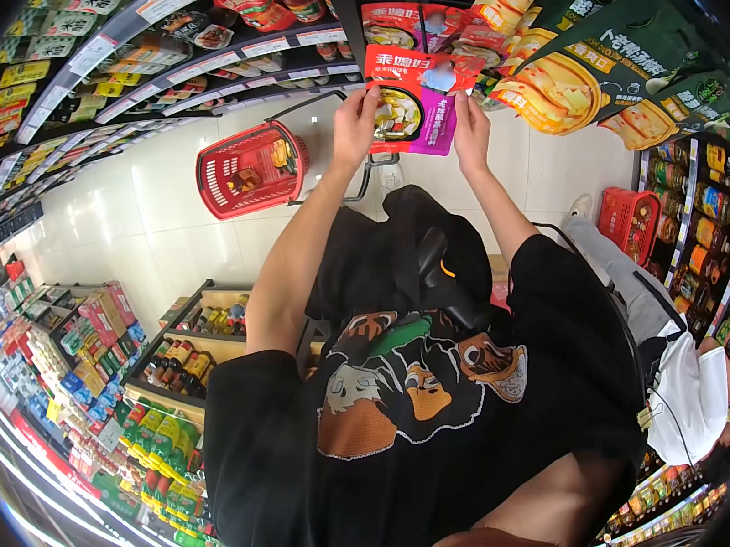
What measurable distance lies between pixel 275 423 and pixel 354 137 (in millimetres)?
374

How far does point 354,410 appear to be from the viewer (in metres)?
0.23

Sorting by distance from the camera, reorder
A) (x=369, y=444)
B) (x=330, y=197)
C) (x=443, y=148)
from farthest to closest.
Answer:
(x=443, y=148) → (x=330, y=197) → (x=369, y=444)

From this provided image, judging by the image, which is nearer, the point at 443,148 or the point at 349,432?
the point at 349,432

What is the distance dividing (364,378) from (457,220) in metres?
0.37

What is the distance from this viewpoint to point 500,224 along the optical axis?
15.43 inches

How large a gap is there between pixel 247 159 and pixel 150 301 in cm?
134.5

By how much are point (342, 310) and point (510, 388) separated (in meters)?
0.29

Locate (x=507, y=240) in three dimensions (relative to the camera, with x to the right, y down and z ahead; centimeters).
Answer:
(21.9, -4.9, 39.2)

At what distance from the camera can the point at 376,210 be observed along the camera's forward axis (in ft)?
4.21

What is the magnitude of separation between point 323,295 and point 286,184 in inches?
30.44

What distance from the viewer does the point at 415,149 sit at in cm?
48.9

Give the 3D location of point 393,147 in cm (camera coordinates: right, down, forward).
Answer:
(5.5, -23.9, 49.3)

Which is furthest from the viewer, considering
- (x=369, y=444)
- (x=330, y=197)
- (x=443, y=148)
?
(x=443, y=148)

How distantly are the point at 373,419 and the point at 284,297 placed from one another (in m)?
0.19

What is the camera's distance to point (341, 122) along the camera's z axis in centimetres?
36.8

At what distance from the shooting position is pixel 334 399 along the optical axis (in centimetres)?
24.7

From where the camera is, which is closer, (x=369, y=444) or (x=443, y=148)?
(x=369, y=444)

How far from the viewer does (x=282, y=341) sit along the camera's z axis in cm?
32.1

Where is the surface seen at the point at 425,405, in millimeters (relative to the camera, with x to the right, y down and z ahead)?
(55, 120, 230)

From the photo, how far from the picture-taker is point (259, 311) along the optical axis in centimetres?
32.5

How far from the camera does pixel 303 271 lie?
0.36 m

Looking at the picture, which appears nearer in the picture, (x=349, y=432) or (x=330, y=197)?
(x=349, y=432)
